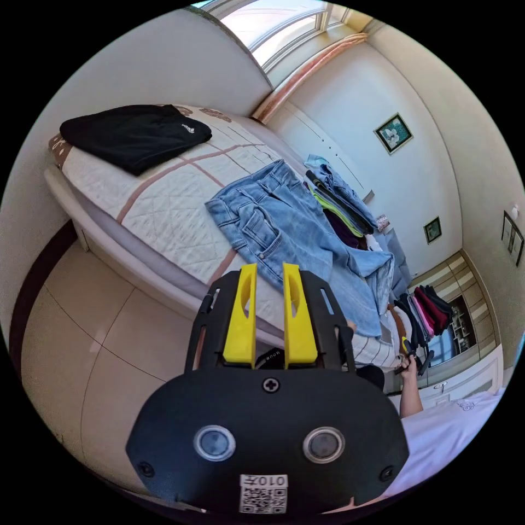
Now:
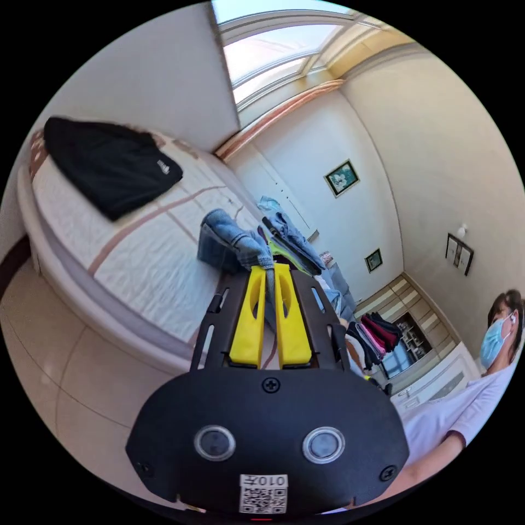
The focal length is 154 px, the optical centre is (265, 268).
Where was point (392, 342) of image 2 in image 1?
[442, 323]
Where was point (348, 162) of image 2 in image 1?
[397, 115]
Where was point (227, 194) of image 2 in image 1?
[266, 151]
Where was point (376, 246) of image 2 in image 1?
[435, 214]
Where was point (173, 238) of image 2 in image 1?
[196, 183]
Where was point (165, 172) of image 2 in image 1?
[191, 131]
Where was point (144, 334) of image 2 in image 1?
[166, 274]
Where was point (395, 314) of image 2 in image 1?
[449, 295]
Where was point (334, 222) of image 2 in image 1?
[390, 182]
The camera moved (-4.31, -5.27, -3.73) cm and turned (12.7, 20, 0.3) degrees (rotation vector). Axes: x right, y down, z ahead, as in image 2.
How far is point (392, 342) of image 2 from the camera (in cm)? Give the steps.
Match in image 1: (442, 323)
Lens distortion: too large to triangulate
Depth by eye ≈ 80.8 cm
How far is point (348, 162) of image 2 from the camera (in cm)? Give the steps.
Match in image 1: (397, 115)
Lens distortion: too large to triangulate
Depth by eye ≈ 221.0 cm
